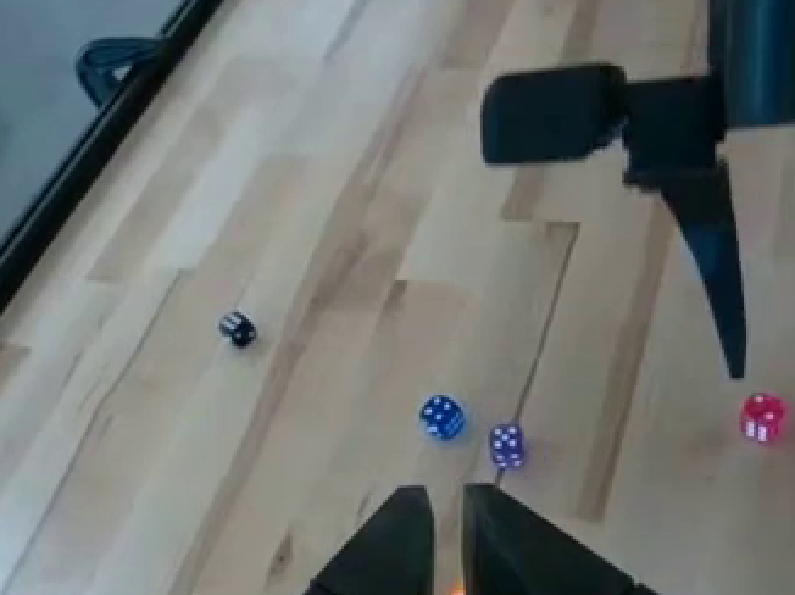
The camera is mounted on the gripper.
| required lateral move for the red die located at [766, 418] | Right |
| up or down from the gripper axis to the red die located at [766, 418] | Down |
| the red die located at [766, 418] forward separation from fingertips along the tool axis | 6.8 inches |
